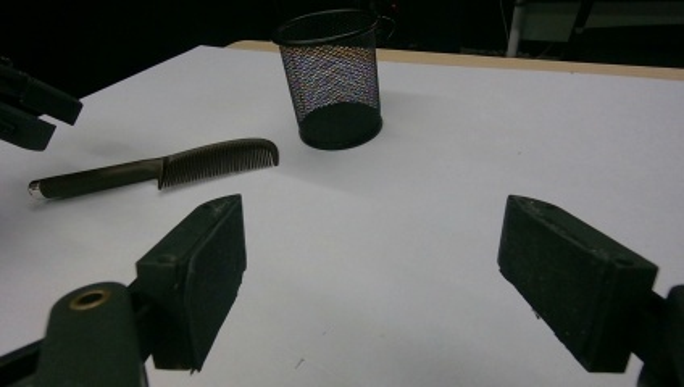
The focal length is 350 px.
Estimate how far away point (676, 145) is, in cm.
26.4
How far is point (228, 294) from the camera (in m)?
0.083
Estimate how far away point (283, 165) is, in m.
0.315
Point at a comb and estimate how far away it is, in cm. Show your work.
Location: (162, 171)
Edge pixels: (38, 197), (276, 148)
Size in the image = √((276 - 38)² + (197 - 148)²) = 243 px
Actual size ≈ 21.9 cm
Distance from the camera = focal length × actual size / size in the image = 350 × 21.9 / 243 = 31.5 cm
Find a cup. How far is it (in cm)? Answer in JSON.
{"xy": [331, 76], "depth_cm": 27.7}
